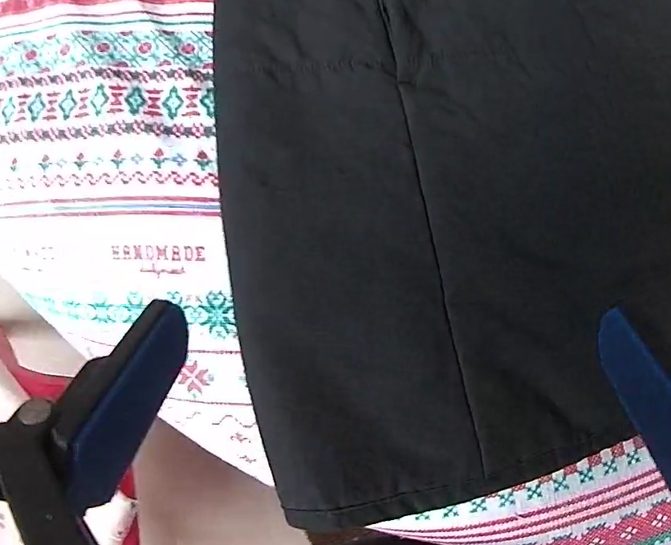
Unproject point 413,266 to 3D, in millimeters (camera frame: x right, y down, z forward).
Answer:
(26, -2, 167)

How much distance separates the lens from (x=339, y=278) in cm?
16.4

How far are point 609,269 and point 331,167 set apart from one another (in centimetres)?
11.4

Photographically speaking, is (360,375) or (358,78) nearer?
(360,375)

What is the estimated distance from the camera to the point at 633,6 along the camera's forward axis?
0.222 metres

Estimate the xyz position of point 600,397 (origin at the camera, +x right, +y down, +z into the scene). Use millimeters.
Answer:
(95, 51, 161)

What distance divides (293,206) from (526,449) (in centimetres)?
11.8

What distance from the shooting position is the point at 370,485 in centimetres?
15.2

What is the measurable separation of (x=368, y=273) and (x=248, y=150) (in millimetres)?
62

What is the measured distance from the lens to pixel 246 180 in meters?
0.170

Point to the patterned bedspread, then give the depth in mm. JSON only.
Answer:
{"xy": [91, 48], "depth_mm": 197}

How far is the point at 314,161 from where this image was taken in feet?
0.575

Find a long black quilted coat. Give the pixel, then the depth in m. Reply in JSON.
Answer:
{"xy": [532, 80], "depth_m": 0.191}

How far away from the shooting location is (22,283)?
190 mm

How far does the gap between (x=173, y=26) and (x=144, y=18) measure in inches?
0.67

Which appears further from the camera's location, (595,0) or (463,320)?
(595,0)

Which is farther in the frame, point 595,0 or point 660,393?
point 595,0

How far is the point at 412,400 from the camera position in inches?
6.26

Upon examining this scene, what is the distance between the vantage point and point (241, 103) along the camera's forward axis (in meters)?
0.181
